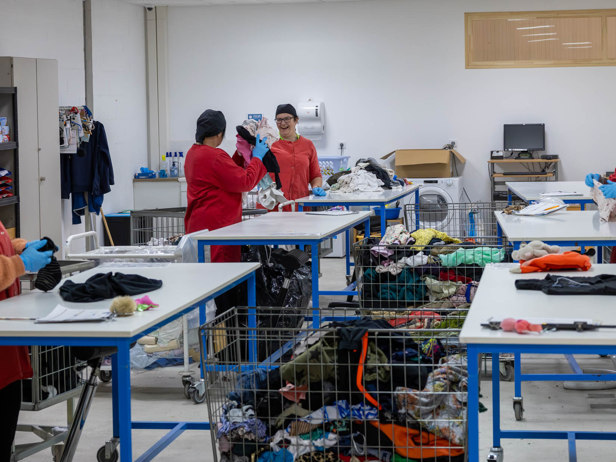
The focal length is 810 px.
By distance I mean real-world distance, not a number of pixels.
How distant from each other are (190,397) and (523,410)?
1.76 metres

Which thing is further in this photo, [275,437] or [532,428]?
[532,428]

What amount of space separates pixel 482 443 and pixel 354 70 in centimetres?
728

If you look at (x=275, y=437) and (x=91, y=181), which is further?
(x=91, y=181)

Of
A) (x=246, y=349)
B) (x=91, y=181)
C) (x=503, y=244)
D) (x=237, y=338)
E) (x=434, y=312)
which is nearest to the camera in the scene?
(x=237, y=338)

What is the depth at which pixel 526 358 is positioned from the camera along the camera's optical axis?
4985 mm

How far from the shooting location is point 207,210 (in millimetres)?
4966

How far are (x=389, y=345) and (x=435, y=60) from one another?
801cm

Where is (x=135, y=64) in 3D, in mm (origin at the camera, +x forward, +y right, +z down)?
(10401, -2200, -2127)

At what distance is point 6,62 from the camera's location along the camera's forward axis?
7434 millimetres

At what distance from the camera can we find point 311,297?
4945mm

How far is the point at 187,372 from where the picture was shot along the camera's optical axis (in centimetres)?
451

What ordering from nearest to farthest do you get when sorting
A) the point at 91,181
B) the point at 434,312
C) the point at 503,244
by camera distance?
the point at 434,312 < the point at 503,244 < the point at 91,181

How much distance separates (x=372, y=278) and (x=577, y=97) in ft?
20.4

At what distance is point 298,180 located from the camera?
22.4 feet

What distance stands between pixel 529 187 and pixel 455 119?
234cm

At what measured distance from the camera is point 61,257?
878 cm

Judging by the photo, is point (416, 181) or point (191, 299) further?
point (416, 181)

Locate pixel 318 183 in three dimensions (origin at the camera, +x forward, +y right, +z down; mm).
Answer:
(6948, 88, -407)

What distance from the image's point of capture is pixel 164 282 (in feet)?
10.3

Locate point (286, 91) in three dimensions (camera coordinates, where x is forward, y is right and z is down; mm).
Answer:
(10395, -277, -1795)

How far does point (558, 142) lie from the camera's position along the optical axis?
9.72m

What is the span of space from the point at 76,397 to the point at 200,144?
1821 millimetres
